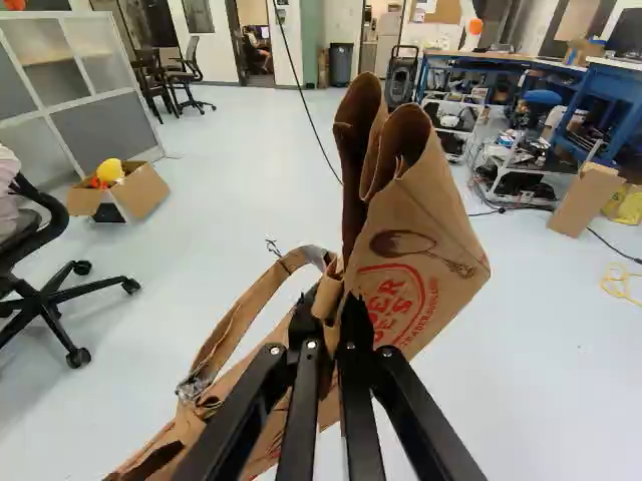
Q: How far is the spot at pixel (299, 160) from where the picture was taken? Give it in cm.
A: Maybe 263 centimetres.
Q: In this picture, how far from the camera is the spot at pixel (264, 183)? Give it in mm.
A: That's 2194 millimetres.
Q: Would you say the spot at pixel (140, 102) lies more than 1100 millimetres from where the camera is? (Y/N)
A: Y.
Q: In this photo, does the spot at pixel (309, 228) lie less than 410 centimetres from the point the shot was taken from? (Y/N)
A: Y.
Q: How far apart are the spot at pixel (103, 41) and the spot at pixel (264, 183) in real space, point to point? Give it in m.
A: Around 1.49 metres, point to point.
